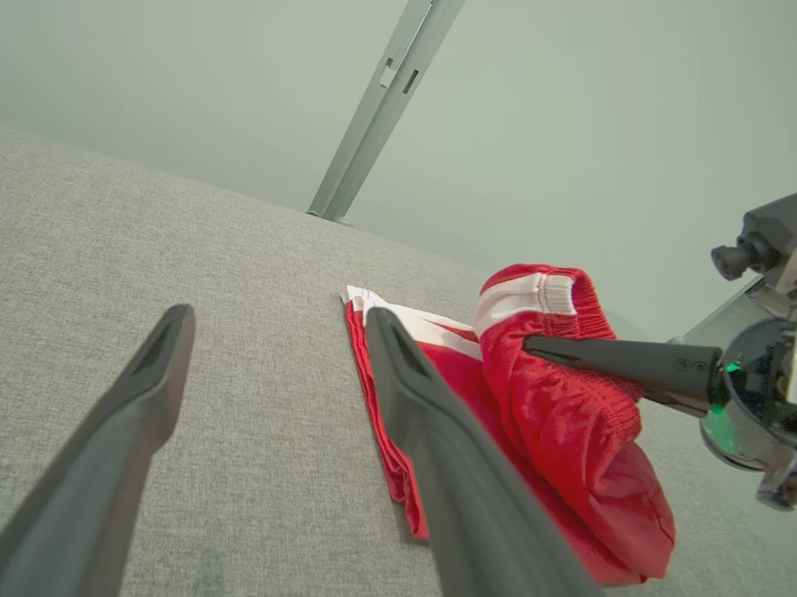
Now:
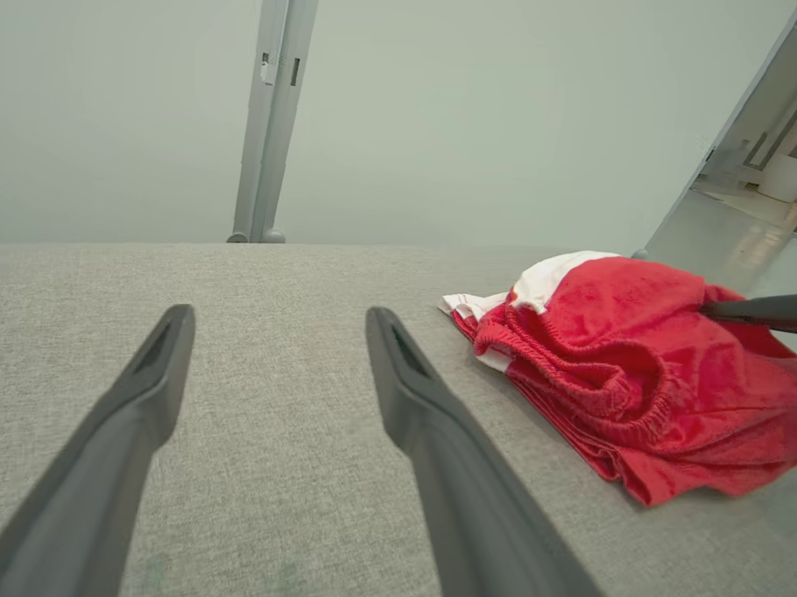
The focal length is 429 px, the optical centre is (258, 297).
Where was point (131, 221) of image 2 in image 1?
[225, 174]
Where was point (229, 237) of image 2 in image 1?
[303, 212]
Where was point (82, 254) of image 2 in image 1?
[210, 191]
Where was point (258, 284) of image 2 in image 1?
[346, 256]
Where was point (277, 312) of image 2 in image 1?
[360, 281]
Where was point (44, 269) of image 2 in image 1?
[183, 194]
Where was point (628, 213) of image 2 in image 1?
[676, 298]
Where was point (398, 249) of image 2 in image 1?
[461, 264]
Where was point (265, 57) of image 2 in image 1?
[389, 62]
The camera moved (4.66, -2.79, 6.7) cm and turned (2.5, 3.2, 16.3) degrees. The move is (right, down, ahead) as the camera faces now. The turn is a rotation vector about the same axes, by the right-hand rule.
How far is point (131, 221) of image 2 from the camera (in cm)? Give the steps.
Same point in image 1: (225, 174)
Lens distortion: small
With the camera's turn undone = (225, 174) rotated by (-2.5, -3.2, -16.3) degrees = (171, 210)
Parallax in x = 171 - 131 = 40 px
Pixels from centre = 171 - 258 = -87 px
Depth = (focal length * move right - pixels from centre * move ahead) / parallax = (429 * 4.66 - (-87) * 6.7) / 40 = (1999.14 - (-582.9)) / 40 = 2582.04 / 40 = 64.6 cm
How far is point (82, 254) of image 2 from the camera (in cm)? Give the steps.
Same point in image 1: (210, 191)
Lens distortion: small
With the camera's turn undone = (210, 191) rotated by (-2.5, -3.2, -16.3) degrees = (161, 231)
Parallax in x = 161 - 82 = 79 px
Pixels from centre = 161 - 258 = -97 px
Depth = (focal length * move right - pixels from centre * move ahead) / parallax = (429 * 4.66 - (-97) * 6.7) / 79 = (1999.14 - (-649.9)) / 79 = 2649.04 / 79 = 33.5 cm
